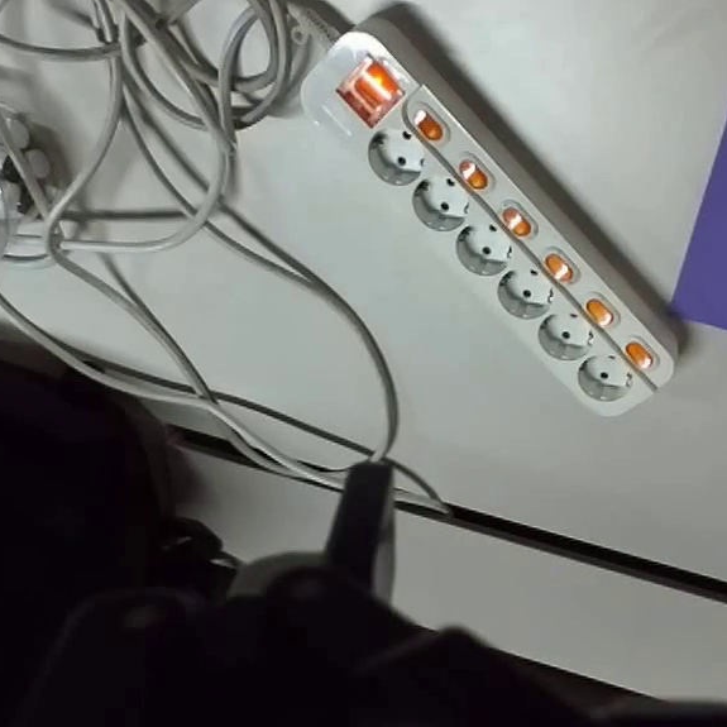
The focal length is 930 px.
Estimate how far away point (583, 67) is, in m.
0.581
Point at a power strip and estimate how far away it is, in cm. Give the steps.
Position in the image: (516, 250)
Edges: (331, 47), (648, 396)
Apparent size = √((648 - 331)² + (396 - 47)²) = 471 px
Real size ≈ 31.3 cm
Depth = focal length × real size / apparent size = 930 × 31.3 / 471 = 61.8 cm
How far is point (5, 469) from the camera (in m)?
0.789
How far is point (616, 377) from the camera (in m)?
0.665
